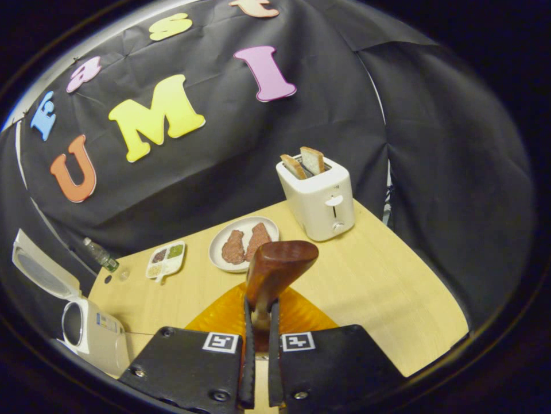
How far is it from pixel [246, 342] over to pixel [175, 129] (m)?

0.726 m

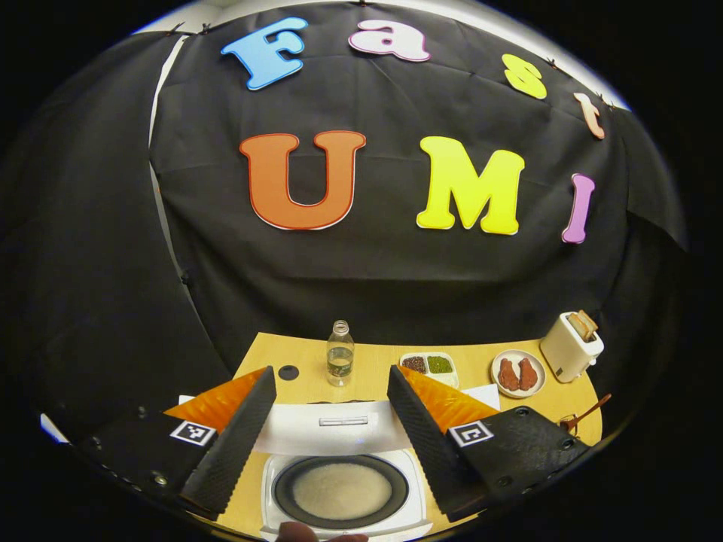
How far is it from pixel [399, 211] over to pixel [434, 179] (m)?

0.137 m

